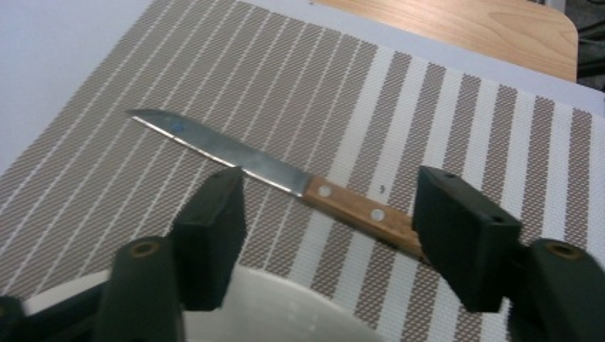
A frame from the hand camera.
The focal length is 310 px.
Depth ordering question: the point at column 461, row 81 in front of the point at column 398, row 211 relative to the camera? Return a boolean. -> False
Which is farther from the spot the photo was taken from, the point at column 413, row 161 or the point at column 133, row 32? -> It's the point at column 133, row 32.
I'm trying to tell which is farther from the camera, the point at column 102, row 204 or the point at column 163, row 27. -> The point at column 163, row 27 sits farther back.
Is the gap between the camera and the point at column 557, row 157 smaller than 400 millimeters? Return a boolean. -> True
